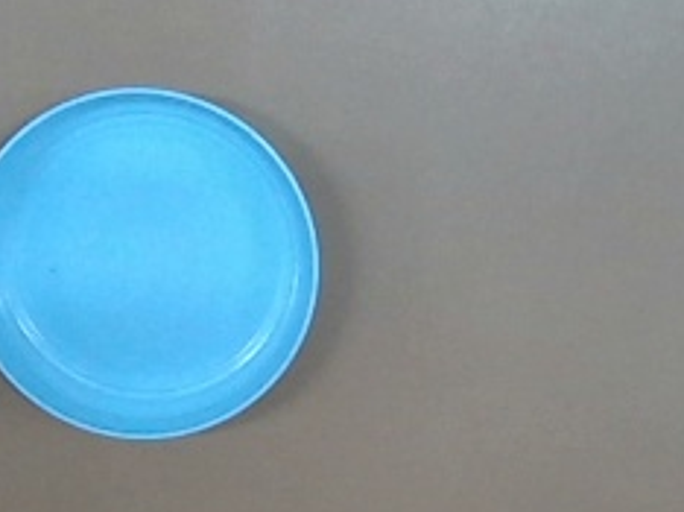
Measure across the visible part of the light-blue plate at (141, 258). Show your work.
Real size ~ 19.7 cm
Edge pixels: (140, 89), (140, 437)
Apparent size = 437 - 89 = 348 px
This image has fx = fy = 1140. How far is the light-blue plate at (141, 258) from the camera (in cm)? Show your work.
Depth = focal length * real size / apparent size = 1140 * 19.7 / 348 = 64.5 cm
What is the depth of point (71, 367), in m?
0.650
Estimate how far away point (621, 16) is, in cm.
62.7
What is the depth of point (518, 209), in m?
0.641
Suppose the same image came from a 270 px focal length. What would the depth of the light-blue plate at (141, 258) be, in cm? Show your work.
Depth = focal length * real size / apparent size = 270 * 19.7 / 348 = 15.3 cm
